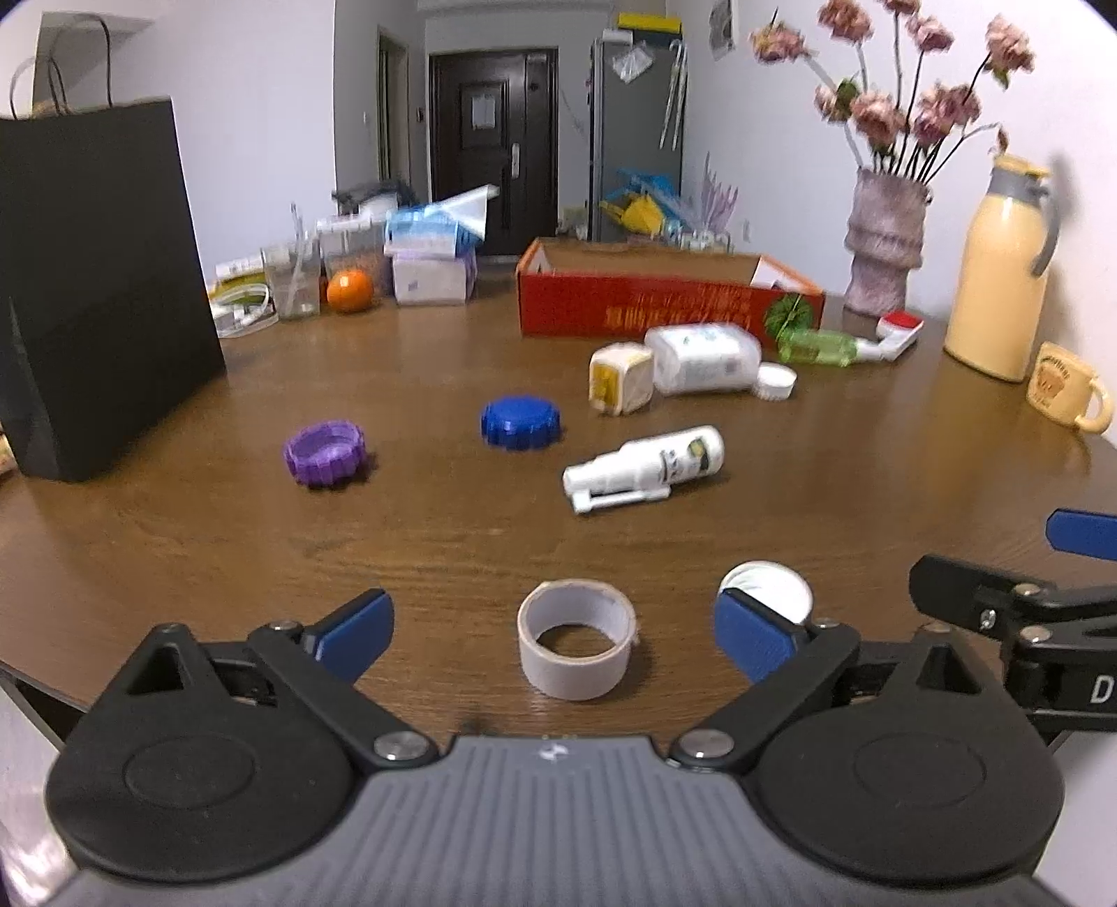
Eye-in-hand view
the on-screen vertical direction for getting the pink vase to the cap at x=514, y=423 is down
Horizontal move in the image needed to bring the pink vase to the cardboard box at x=576, y=288: left.
the depth move for the cap at x=514, y=423 to reach the cardboard box at x=576, y=288, relative to the camera, is farther
toward the cap at x=514, y=423, the camera-relative depth direction for the pink vase: closer
In this picture, the pink vase is positioned, with respect to the cap at x=514, y=423, to the right.
